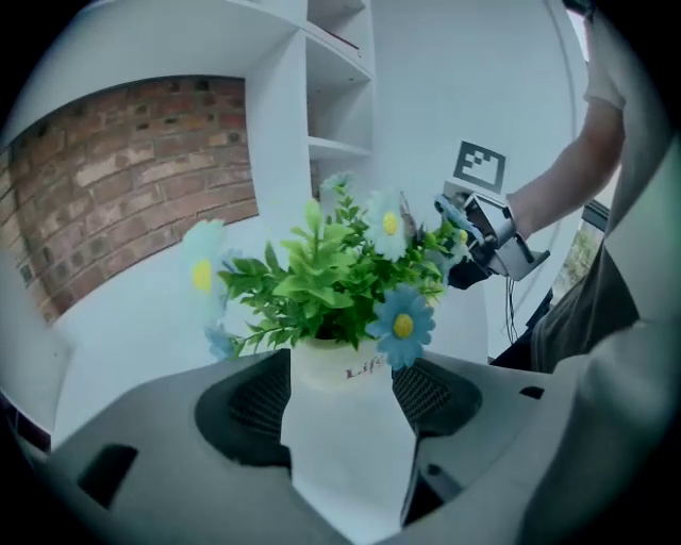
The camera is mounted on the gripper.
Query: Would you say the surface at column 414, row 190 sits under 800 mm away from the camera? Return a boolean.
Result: true
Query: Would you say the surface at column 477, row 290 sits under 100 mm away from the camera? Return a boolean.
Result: false
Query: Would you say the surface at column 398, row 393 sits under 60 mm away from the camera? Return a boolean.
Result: false
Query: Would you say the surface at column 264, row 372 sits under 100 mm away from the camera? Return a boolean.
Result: true
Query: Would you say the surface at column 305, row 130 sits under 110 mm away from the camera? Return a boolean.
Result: false
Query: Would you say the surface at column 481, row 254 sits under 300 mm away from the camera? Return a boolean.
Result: true
